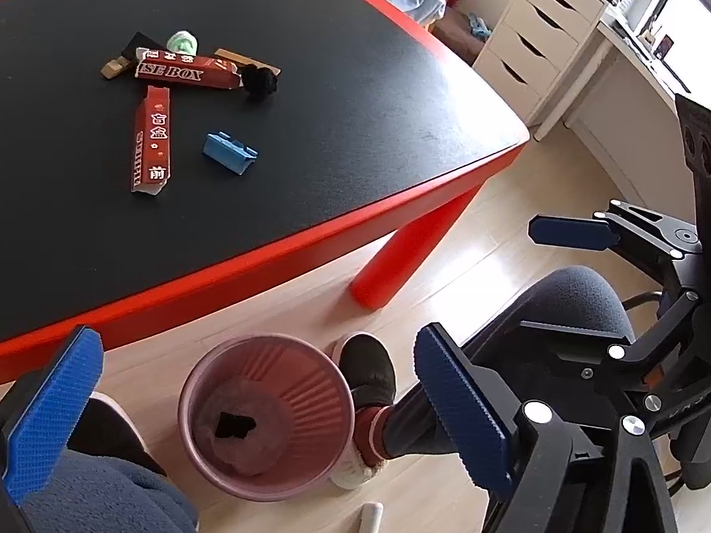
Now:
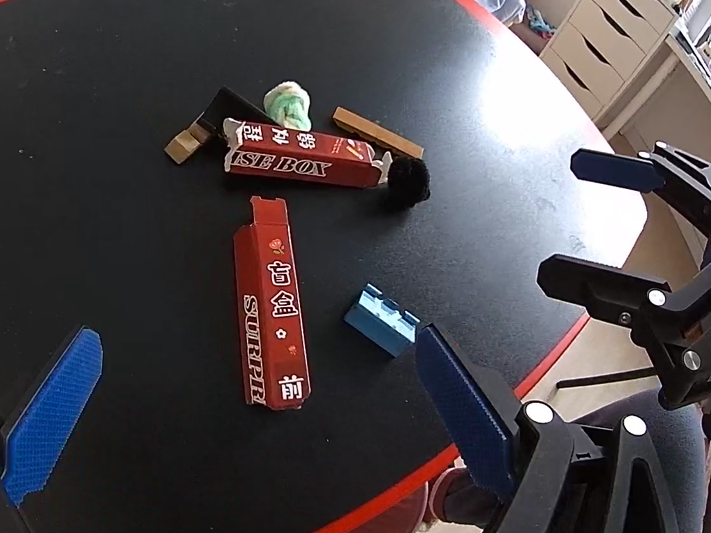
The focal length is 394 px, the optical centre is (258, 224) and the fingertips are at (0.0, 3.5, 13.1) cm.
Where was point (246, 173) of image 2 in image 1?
[148, 78]
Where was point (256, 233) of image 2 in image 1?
[147, 102]
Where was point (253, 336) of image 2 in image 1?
[138, 151]
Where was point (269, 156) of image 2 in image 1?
[161, 66]
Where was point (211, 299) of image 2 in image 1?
[119, 147]
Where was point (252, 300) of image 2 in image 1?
[140, 134]
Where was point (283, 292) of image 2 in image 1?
[159, 127]
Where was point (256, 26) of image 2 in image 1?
[174, 8]
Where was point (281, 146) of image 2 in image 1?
[170, 60]
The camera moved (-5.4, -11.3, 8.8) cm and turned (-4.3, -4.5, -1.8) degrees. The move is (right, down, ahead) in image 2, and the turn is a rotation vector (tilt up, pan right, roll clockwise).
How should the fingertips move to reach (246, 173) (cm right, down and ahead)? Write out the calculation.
In image 1: (148, 78)
Lens distortion: too large to triangulate
Depth ≈ 19.4 cm
Right of the camera = (x − centre x) × depth ÷ focal length = (246 − 258) × 19.4 ÷ 394 = -0.6 cm
Down from the camera = (y − centre y) × depth ÷ focal length = (173 − 224) × 19.4 ÷ 394 = -2.5 cm
Offset = (right, down, depth) − fingertips = (-0.6, -2.5, 19.4) − (0.0, 3.5, 13.1) = (-0.6, -6.0, 6.3) cm
Is that point where the fingertips would close? no
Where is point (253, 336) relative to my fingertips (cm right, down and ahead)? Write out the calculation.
In image 1: (138, 151)
Lens distortion: small
Without the rotation = (138, 151) rotated by (4.3, 4.5, 1.8) degrees = (172, 118)
Disparity in y = 118 − 336 = -218 px
Pixels from centre = 118 − 224 = -106 px
Depth = (focal length × move down − pixels from centre × move ahead) ÷ disparity = (394 × (-11.3) − (-106) × 8.8) ÷ (-218) = (-4452.2 − (-932.8)) ÷ (-218) = -3519.4 ÷ (-218) = 16.1 cm
Right of the camera = (x − centre x) × depth ÷ focal length = (253 − 258) × 16.1 ÷ 394 = -0.2 cm
Down from the camera = (y − centre y) × depth ÷ focal length = (336 − 224) × 16.1 ÷ 394 = 4.6 cm
Offset = (right, down, depth) − fingertips = (-0.2, 4.6, 16.1) − (0.0, 3.5, 13.1) = (-0.2, 1.1, 3.0) cm
Is that point where the fingertips would close? no
